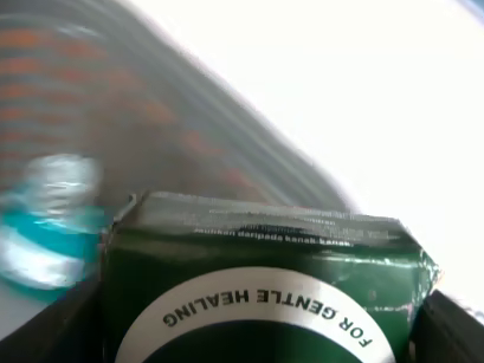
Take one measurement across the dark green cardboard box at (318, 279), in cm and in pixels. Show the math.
Physical span: about 6.4 cm
Opposite edges: (101, 279), (437, 279)
Span in the image = 437 - 101 = 336 px
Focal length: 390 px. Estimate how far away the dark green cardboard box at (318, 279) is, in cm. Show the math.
Distance = focal length * physical span / span in the image = 390 * 6.4 / 336 = 7.4 cm
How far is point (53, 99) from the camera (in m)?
0.29
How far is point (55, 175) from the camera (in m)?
0.24
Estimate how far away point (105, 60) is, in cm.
27.1
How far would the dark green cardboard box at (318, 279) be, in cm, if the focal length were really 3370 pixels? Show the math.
Distance = focal length * physical span / span in the image = 3370 * 6.4 / 336 = 64.2 cm
